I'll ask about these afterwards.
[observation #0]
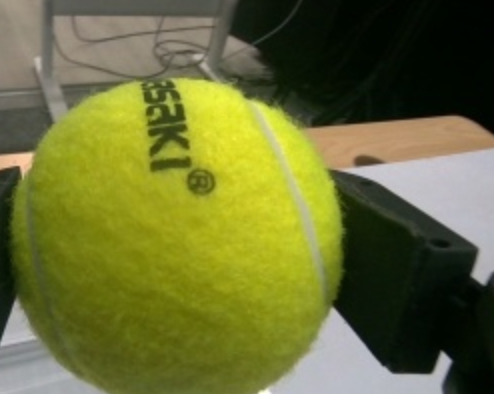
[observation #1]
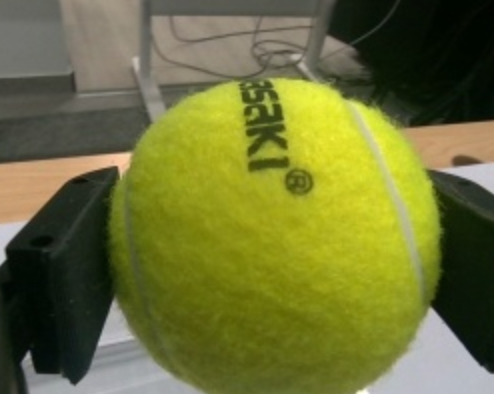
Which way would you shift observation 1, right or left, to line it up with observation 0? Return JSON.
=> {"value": "left"}
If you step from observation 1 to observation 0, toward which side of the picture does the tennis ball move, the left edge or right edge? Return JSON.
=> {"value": "left edge"}
